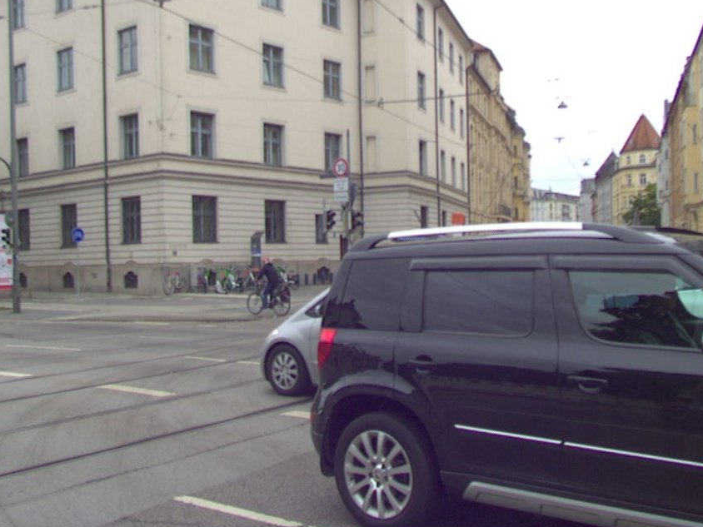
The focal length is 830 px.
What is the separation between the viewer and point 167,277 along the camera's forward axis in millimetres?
38603

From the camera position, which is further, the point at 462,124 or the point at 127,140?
the point at 462,124

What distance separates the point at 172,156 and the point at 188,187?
1.65 m

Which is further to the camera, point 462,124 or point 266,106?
point 462,124

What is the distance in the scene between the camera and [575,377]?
3.83 meters

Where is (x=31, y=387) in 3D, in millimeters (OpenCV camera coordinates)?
(-4468, 1676, 11420)

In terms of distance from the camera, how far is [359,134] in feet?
165

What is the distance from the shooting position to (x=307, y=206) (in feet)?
153

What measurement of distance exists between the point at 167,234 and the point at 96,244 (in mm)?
5397

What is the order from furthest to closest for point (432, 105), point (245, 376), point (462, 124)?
point (462, 124), point (432, 105), point (245, 376)

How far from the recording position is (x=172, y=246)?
129ft

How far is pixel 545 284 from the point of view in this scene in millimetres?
4081

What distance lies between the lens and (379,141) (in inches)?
1962

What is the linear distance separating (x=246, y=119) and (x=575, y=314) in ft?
133

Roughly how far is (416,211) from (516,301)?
150 ft

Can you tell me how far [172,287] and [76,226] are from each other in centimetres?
806

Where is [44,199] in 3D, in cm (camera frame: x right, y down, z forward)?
(-1686, -342, 4497)

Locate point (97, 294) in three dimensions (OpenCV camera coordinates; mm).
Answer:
(-12977, 1541, 41852)

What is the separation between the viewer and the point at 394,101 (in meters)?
49.5

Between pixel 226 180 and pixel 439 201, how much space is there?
1801 centimetres

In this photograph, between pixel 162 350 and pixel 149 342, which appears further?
pixel 149 342

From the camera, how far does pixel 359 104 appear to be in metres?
50.3

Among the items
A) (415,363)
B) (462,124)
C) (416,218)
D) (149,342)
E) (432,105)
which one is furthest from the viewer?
(462,124)
